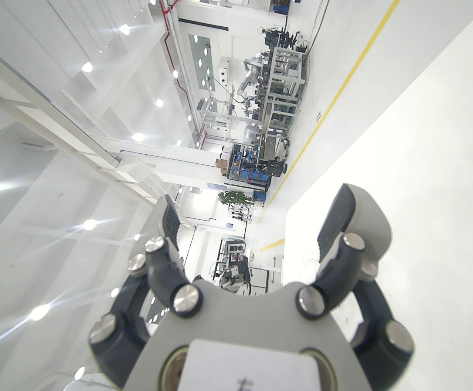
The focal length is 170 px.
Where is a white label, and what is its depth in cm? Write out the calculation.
Location: (214, 366)
Edge pixels: (184, 365), (316, 365)
Span in the image = 316 - 184 = 132 px
Real span ≈ 3.6 cm
Distance from the camera = focal length · real span / span in the image = 170 · 3.6 / 132 = 4.6 cm
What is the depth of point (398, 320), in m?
0.231
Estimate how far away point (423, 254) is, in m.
0.218
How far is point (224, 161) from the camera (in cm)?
515.1
